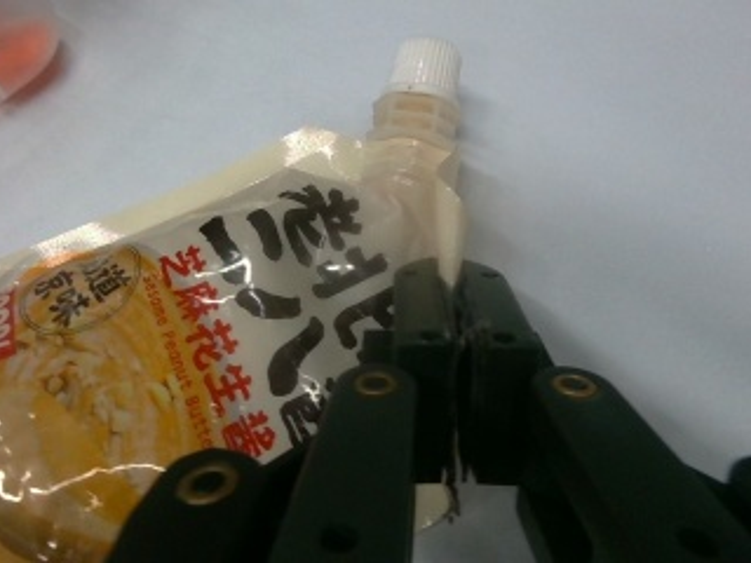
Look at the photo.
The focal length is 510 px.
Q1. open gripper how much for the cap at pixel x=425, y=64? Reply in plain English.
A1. Just about 1.5 cm.

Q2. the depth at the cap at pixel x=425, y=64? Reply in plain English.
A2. It's 12.2 cm away.

